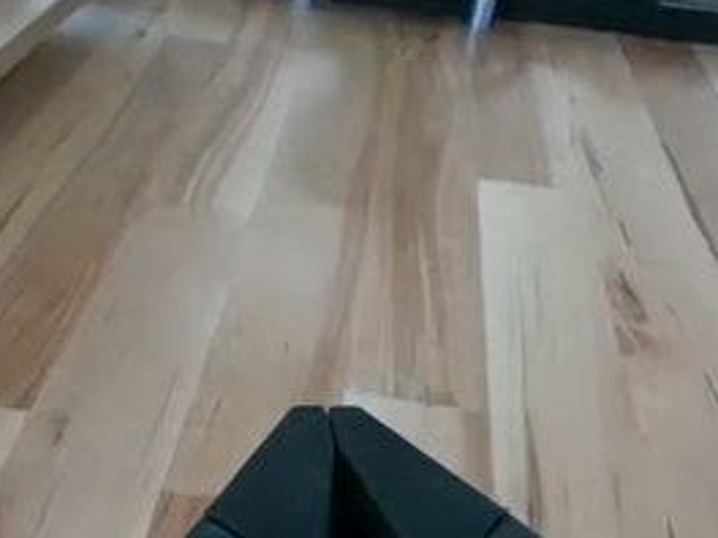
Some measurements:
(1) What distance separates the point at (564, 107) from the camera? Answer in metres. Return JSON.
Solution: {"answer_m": 0.462}
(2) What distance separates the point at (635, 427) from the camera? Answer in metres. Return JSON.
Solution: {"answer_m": 0.276}
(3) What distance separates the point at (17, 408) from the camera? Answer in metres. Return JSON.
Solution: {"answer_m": 0.244}
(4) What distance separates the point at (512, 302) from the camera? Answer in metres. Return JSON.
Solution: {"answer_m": 0.319}
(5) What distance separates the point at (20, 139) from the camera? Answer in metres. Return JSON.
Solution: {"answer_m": 0.369}
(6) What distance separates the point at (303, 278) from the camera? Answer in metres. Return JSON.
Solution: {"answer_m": 0.315}
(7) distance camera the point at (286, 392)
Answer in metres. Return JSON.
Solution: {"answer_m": 0.266}
